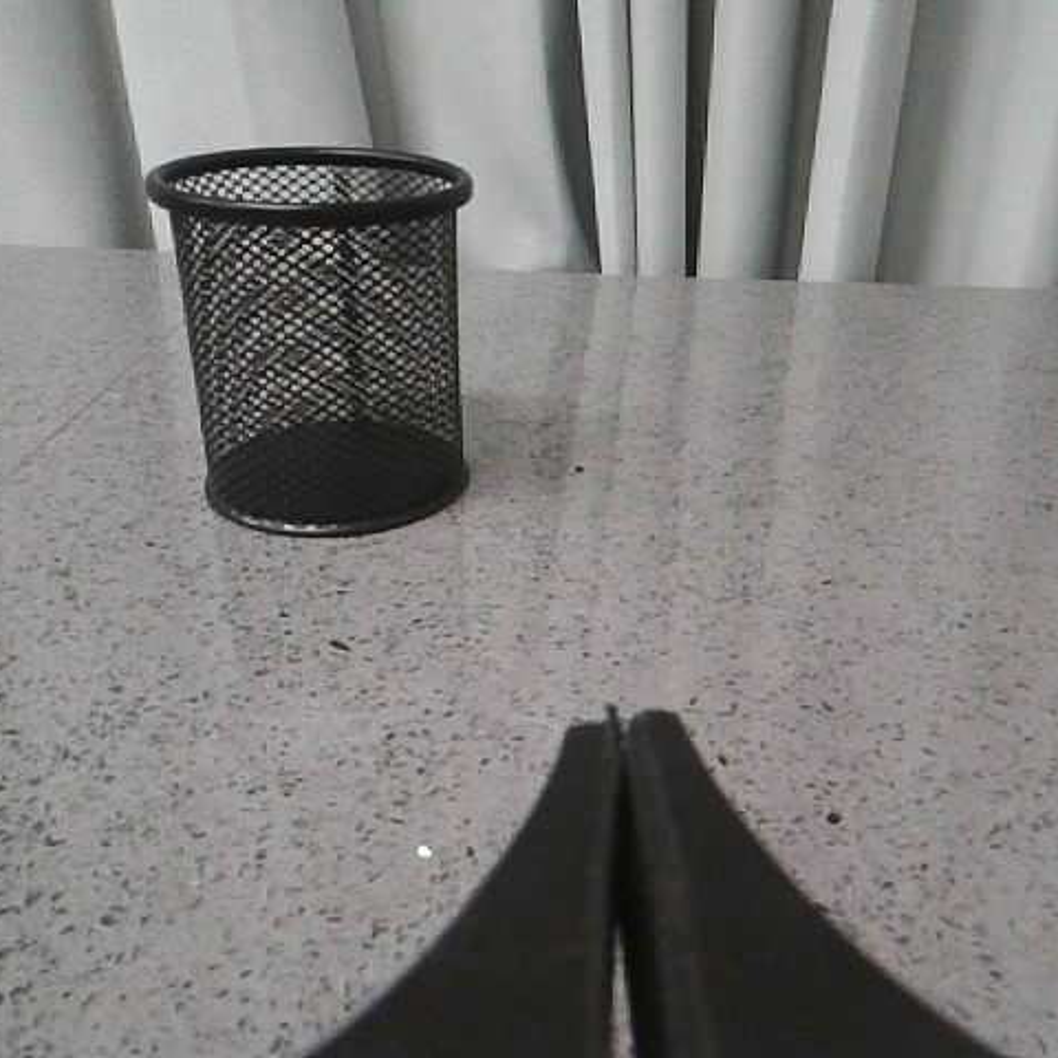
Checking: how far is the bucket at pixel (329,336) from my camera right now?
29.1 cm
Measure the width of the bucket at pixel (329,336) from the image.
7.4 cm
